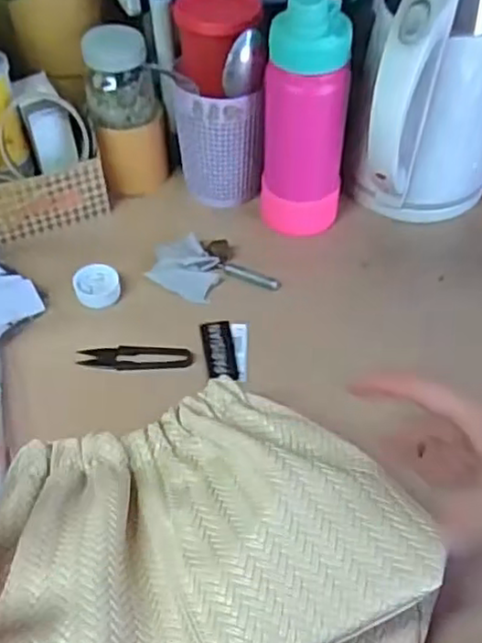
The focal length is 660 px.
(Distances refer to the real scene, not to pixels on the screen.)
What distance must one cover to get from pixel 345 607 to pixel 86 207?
50.6cm

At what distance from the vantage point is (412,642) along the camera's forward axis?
37.8cm

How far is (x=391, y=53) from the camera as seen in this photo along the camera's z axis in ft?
1.869

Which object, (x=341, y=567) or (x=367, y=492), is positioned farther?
(x=367, y=492)

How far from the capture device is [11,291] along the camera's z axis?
0.606 meters

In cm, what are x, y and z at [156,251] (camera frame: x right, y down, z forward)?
(-8.2, -6.3, 66.8)

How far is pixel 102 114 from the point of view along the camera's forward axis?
701mm

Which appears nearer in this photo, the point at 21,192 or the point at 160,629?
the point at 160,629

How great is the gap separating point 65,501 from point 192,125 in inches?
15.63

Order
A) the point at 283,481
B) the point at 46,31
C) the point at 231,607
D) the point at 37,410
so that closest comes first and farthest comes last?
the point at 231,607 → the point at 283,481 → the point at 37,410 → the point at 46,31

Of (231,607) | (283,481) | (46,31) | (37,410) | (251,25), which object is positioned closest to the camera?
(231,607)

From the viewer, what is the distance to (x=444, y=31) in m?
0.591

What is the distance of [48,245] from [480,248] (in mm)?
435

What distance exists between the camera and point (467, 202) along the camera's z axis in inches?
28.32

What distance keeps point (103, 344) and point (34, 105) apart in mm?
270

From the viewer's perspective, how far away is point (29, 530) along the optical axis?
39.5cm

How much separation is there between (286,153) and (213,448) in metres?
0.315

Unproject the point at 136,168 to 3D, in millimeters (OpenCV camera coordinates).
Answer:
(-110, -154, 738)

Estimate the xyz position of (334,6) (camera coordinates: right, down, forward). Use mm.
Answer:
(75, -244, 585)

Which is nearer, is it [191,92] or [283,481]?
[283,481]

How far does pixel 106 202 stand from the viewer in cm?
71.5

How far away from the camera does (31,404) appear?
21.50 inches

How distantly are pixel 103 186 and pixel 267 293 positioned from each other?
0.684ft
